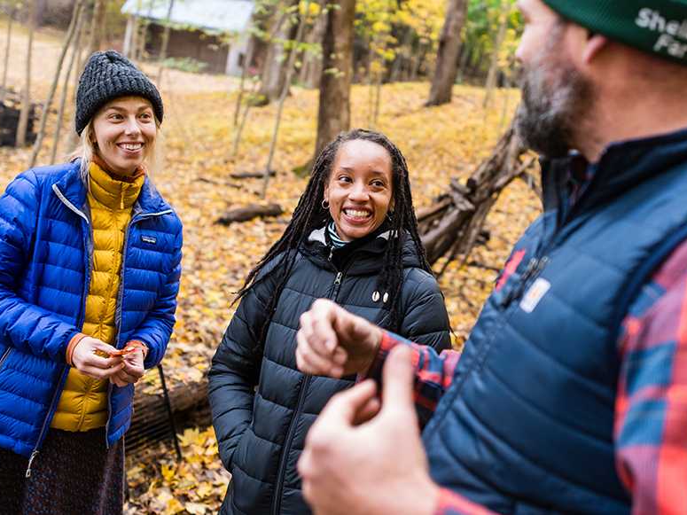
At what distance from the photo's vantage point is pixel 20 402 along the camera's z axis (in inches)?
99.4

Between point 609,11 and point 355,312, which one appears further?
point 355,312

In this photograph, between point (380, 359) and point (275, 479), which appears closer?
point (380, 359)

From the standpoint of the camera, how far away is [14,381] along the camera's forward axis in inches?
100.0

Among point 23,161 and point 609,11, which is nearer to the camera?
point 609,11

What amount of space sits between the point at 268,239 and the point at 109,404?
6.17 metres

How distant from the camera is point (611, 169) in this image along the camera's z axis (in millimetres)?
1120

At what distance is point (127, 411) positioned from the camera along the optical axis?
287 cm

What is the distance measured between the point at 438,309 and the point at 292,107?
1780 cm

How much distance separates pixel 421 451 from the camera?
36.1 inches

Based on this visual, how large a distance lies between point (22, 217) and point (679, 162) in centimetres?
241

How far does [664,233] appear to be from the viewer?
3.14 ft

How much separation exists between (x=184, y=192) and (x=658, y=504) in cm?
1057

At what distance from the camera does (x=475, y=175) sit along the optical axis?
22.4 ft

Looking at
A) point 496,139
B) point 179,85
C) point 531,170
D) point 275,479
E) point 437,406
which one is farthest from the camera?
point 179,85

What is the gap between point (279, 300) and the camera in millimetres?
2527

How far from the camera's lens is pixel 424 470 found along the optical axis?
2.97 ft

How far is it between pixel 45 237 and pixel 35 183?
0.76 ft

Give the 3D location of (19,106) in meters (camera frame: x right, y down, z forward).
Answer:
(-7.88, -3.67, 15.11)

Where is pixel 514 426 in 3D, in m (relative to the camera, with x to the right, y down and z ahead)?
(0.30, 0.30, 1.07)

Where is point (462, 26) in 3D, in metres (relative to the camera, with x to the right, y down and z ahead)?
(3.54, -6.89, 18.14)

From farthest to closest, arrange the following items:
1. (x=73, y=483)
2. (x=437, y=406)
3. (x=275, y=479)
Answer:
(x=73, y=483)
(x=275, y=479)
(x=437, y=406)

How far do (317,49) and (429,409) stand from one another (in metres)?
11.5
